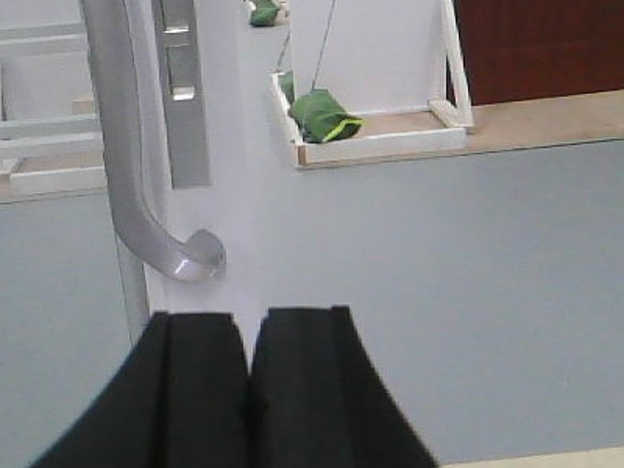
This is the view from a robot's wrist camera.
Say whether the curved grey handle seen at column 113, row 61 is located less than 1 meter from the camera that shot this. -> Yes.
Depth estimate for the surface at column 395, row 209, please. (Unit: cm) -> Roughly 255.8 centimeters.
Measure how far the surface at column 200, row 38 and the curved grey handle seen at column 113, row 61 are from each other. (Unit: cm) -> Roughly 7.5 centimeters.
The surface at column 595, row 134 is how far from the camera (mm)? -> Roughly 3064 millimeters.
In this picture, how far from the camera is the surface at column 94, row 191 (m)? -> Roughly 0.516 meters.
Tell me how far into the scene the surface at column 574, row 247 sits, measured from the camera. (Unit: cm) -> Roughly 225.9 centimeters.
